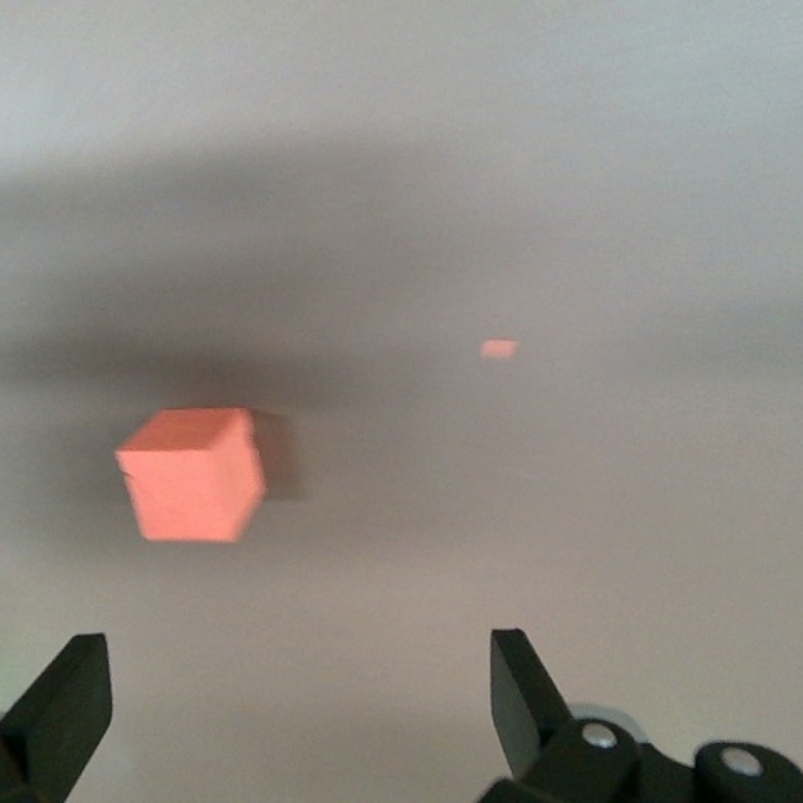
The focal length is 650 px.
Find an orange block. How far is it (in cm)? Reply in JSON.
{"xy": [193, 467], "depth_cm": 36.5}
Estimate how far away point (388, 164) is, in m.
0.339
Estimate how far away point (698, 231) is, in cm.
32.5
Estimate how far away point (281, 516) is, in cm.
44.7
